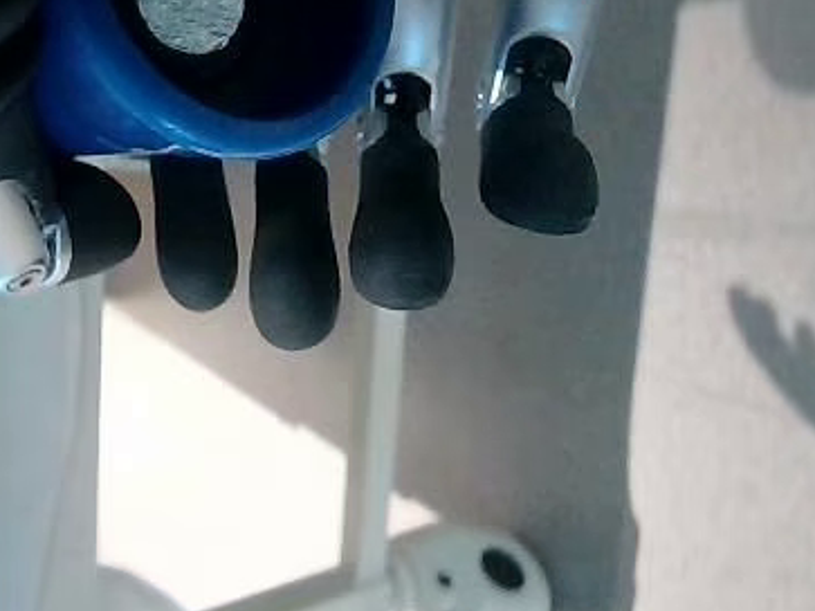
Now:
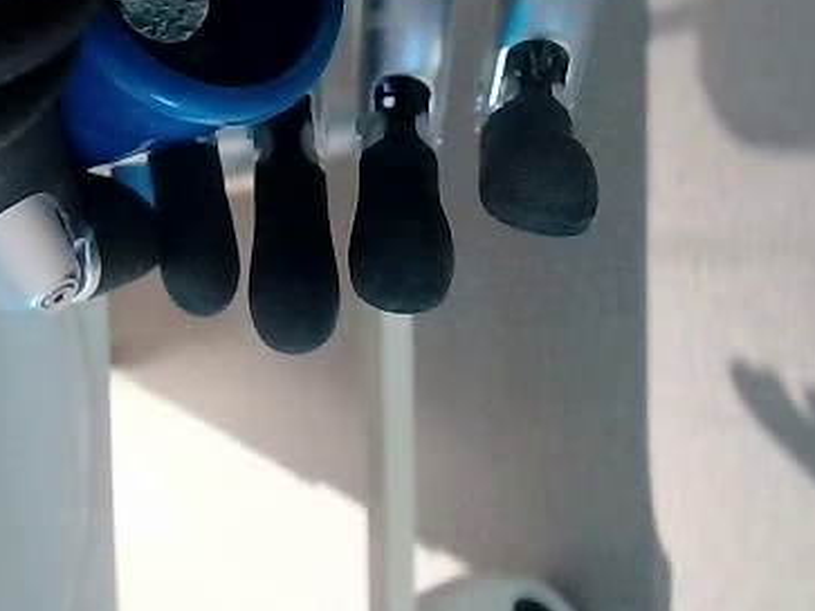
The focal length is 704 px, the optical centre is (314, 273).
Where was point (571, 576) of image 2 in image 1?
[540, 533]
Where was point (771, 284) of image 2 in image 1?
[774, 264]
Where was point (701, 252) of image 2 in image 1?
[708, 227]
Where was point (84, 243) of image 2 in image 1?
on the gripper
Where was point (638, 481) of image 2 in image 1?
[618, 448]
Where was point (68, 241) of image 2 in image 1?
on the gripper
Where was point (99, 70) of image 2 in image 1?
on the gripper
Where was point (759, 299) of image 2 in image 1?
[761, 279]
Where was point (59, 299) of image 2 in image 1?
moved
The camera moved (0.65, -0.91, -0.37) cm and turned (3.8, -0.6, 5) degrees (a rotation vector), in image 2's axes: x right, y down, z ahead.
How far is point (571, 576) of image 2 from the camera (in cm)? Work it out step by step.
In image 1: (540, 533)
Lens distortion: small
Corrected for the turn = (540, 533) rotated by (-3.8, 0.6, -5) degrees = (579, 567)
Disparity in y = 567 − 576 = -9 px, too small to triangulate
Depth ≈ 59.5 cm
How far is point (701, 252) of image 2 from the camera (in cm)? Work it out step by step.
In image 1: (708, 227)
Lens distortion: small
Corrected for the turn = (708, 227) rotated by (-3.8, 0.6, -5) degrees = (713, 239)
Disparity in y = 239 − 252 = -13 px
Pixels from centre = 239 − 273 = -34 px
Depth = (focal length × move down − pixels from centre × move ahead) ÷ disparity = (704 × (-0.91) − (-34) × (-0.37)) ÷ (-13) = (-640.64 − 12.58) ÷ (-13) = -653.22 ÷ (-13) = 50.2 cm
